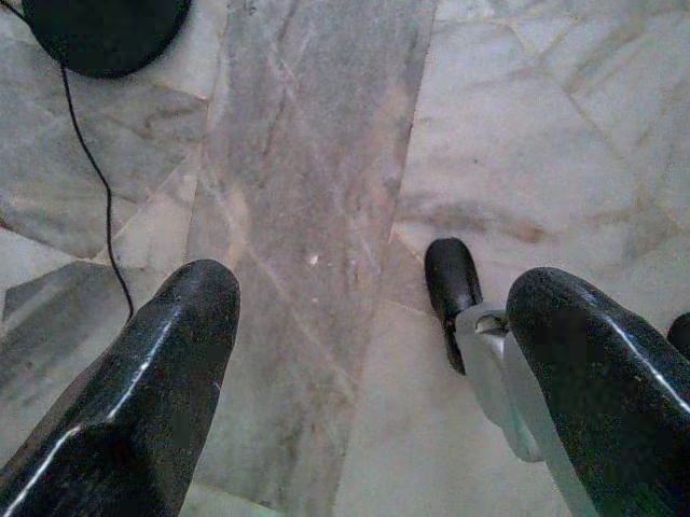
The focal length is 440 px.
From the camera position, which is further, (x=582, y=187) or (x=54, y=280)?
(x=54, y=280)

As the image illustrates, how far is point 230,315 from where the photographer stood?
0.095 metres

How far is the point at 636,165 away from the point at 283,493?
0.703 metres

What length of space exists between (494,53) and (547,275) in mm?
610

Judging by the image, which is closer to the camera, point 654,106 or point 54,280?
point 654,106

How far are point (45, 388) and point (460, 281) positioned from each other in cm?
68.8

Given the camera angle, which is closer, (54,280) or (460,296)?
(460,296)

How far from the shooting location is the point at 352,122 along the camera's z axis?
2.093ft

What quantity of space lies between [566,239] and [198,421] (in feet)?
2.078

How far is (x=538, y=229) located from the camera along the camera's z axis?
0.616 m

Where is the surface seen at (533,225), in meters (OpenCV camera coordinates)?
(0.263, -0.047, 0.616)

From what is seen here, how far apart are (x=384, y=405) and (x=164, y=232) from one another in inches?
16.85

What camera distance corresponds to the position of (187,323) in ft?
0.242

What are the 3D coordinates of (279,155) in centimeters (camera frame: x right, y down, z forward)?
(-10.0, -15.4, 65.3)

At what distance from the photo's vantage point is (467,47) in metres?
0.614

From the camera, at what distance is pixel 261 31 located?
0.647 metres

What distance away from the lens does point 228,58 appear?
655 millimetres

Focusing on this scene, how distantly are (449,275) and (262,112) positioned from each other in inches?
14.25

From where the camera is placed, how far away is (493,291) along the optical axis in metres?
0.627

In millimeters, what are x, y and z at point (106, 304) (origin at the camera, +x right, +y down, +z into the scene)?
(-385, 72, 700)

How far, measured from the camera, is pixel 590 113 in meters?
0.600
